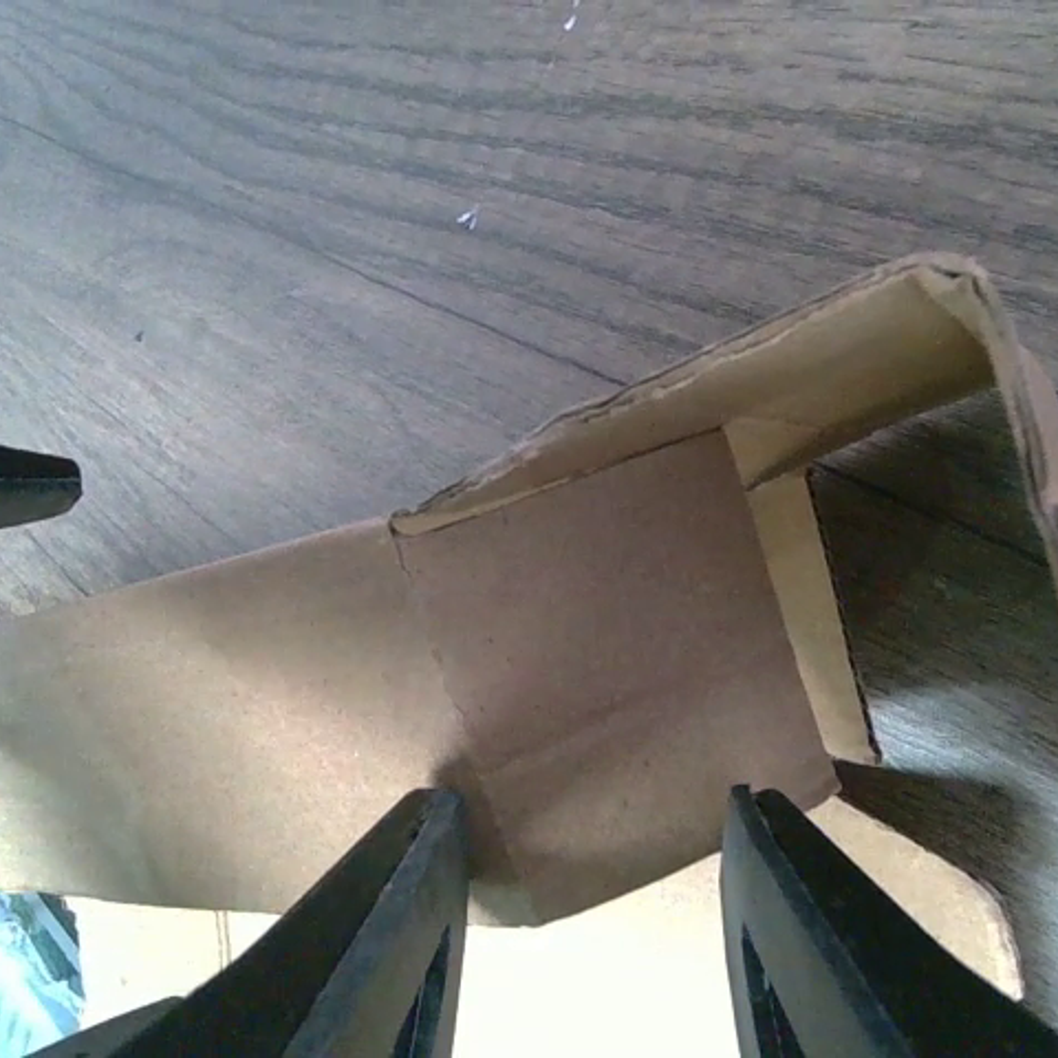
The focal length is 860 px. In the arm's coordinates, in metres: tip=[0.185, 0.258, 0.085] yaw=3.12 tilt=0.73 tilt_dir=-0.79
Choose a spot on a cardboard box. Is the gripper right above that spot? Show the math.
Cardboard box: pixel (591, 640)
Where the gripper would land: (594, 839)
Gap right in the picture ≈ 0.002 m
Gap up in the picture ≈ 0.023 m
Picture right, in the arm's axes = (cos(yaw), sin(yaw)) = (cos(3.12), sin(3.12)) = (-1.000, 0.022)
Picture up, in the arm's axes = (-sin(yaw), cos(yaw)) = (-0.022, -1.000)
Move = gap right · picture right + gap up · picture up = 0.002 · (-1.000, 0.022) + 0.023 · (-0.022, -1.000) = (-0.003, -0.023) m
Target = tip + move = (0.185, 0.258) + (-0.003, -0.023) = (0.182, 0.235) m
Distance to move = √((-0.003)² + (-0.023)²) = 0.023 m
Lined up (within 0.02 m)? 0.023 ≥ 0.02, so no
